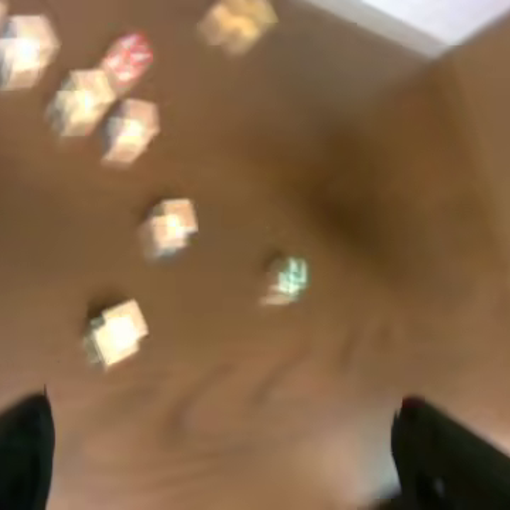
Do you disagree or agree: the gripper isn't to the left of the blue-marked block at x=169, y=228 in the wrist camera image.
Answer: Agree.
If the only one of the cream block at x=115, y=333 and the green block at x=285, y=278 left unmoved is the one nearest the lens, is the green block at x=285, y=278 left unmoved?
Answer: No.
If the image were mistakenly rotated a full 360 degrees, which side of centre would the cream block at x=115, y=333 land on, left or right?
Answer: Left.
To centre the cream block at x=115, y=333, which direction would be counterproductive to pan, right or left?
Answer: Right.
If a robot asked for the rightmost of the blue-marked block at x=169, y=228 and the green block at x=285, y=278 picked the blue-marked block at x=169, y=228, did it make a mistake?
Answer: Yes.
If a level laser beam moves upward across the image from its bottom, which of the blue-marked block at x=169, y=228 or the cream block at x=115, y=333 does it cross first?
Answer: The cream block.
